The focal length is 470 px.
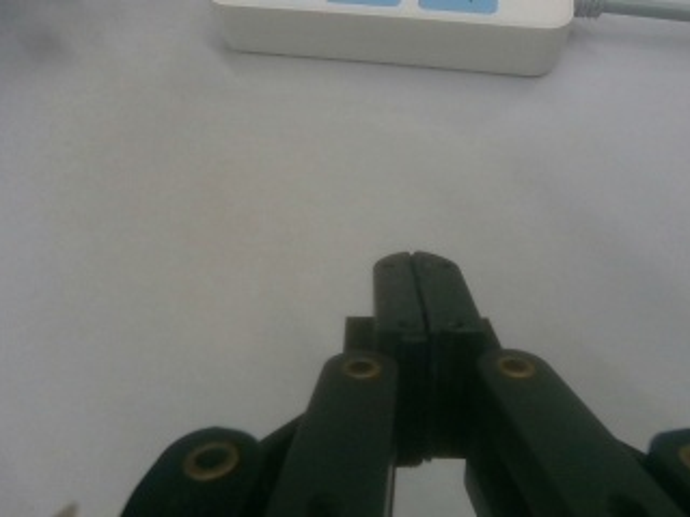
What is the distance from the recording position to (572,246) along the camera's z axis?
0.184 meters

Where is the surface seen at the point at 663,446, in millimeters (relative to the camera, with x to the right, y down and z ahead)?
(39, 23, 55)

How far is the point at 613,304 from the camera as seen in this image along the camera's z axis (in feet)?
0.569

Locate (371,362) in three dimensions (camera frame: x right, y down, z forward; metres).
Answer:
(0.004, 0.017, 0.074)

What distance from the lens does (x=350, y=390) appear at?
6.7 cm

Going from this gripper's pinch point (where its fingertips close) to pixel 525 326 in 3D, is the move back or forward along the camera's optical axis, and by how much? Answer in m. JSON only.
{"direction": "forward", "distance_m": 0.061}

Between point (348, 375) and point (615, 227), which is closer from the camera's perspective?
point (348, 375)

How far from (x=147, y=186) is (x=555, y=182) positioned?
0.178 meters

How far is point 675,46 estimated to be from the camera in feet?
0.727

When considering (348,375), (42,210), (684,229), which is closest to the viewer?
(348,375)

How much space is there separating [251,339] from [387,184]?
0.282ft

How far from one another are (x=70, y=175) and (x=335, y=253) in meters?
0.128

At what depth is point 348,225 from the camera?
7.74 inches

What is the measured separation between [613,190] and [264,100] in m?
0.164

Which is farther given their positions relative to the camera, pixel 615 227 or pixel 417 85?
pixel 417 85

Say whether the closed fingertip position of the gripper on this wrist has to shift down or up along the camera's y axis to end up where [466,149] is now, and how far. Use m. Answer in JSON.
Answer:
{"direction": "up", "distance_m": 0.055}

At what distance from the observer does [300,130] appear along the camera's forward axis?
219mm

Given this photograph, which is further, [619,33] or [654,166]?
[619,33]

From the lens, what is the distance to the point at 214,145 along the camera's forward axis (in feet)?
0.718

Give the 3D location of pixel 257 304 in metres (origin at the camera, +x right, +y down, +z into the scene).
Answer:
(-0.034, 0.018, 0.185)

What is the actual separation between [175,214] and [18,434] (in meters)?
0.098

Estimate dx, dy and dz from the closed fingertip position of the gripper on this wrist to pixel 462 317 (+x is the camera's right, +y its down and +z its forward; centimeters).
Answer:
(0.6, 0.4, -2.8)

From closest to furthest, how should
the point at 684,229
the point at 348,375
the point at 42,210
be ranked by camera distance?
the point at 348,375 → the point at 684,229 → the point at 42,210

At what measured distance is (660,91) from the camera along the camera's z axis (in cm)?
21.2

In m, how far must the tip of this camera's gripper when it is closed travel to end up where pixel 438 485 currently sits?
0.083

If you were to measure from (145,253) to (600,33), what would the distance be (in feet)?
0.792

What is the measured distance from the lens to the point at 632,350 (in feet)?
0.545
